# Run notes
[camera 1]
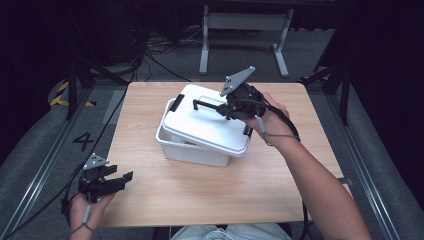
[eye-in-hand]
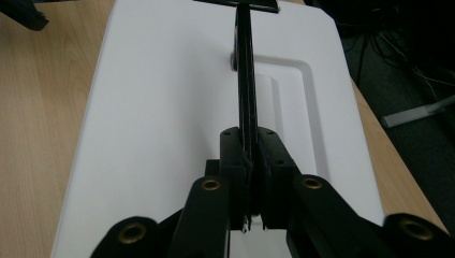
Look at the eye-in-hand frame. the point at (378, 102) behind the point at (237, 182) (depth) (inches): 49.9
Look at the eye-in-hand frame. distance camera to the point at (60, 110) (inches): 12.4
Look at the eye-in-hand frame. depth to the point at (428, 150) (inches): 51.1
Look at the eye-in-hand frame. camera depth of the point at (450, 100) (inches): 50.5
